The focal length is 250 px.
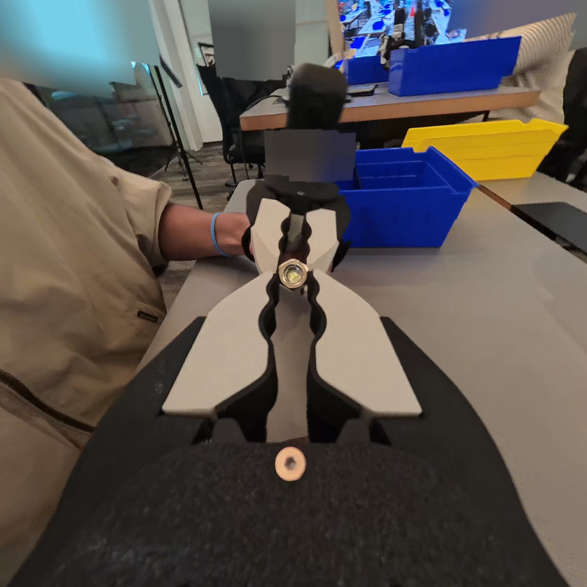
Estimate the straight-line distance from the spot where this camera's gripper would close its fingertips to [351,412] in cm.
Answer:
9.0

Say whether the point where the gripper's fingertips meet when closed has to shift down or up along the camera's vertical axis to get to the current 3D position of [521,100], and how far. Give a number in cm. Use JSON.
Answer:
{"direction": "up", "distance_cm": 46.7}

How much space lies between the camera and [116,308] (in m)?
0.329

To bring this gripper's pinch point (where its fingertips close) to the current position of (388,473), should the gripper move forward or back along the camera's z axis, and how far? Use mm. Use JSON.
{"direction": "back", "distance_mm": 95}

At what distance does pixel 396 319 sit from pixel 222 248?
10.76 inches

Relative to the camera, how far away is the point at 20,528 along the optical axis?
187mm

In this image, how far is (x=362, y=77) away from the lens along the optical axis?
124.8cm

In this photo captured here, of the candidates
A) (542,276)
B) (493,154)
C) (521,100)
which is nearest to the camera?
(542,276)

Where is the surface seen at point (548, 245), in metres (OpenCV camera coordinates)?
(0.395, -0.074, 0.381)

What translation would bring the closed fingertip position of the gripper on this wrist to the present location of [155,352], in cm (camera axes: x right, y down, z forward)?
(-16.2, 7.9, 14.6)

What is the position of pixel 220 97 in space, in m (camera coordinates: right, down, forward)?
(-0.547, -1.472, 1.848)

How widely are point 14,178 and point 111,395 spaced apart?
254 mm

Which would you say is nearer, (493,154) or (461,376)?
(461,376)

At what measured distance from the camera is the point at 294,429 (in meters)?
0.217

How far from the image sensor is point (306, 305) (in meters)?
0.328

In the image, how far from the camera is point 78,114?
321.0 centimetres

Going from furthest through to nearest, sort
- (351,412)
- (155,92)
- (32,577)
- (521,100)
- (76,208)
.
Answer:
(155,92) > (521,100) > (76,208) > (351,412) > (32,577)

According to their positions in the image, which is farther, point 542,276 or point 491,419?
point 542,276

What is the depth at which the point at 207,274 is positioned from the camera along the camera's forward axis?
1.309 ft

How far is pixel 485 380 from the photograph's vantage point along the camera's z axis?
235 mm

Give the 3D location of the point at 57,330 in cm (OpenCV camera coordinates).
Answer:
(-25.0, 4.0, 26.1)

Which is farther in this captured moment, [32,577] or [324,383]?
[324,383]

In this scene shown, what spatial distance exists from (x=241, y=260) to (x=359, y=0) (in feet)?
12.708

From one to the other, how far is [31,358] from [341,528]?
328 mm

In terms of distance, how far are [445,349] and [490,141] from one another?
1.720ft

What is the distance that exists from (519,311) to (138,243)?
0.529 metres

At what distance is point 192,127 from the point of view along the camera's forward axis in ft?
14.033
